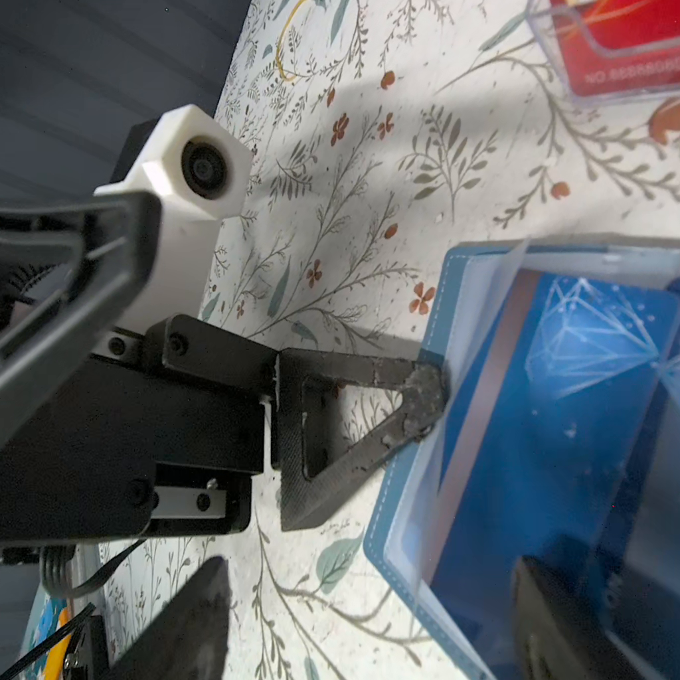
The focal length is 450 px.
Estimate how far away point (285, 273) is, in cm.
25.8
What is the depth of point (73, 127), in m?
0.452
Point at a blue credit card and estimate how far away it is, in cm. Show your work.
Location: (577, 366)
Edges: (482, 659), (587, 279)
Size in the image = √((587 - 482)² + (659 - 279)²) = 394 px
Real size ≈ 8.3 cm
Depth = focal length × real size / size in the image = 450 × 8.3 / 394 = 9.5 cm
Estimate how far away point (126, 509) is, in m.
0.124
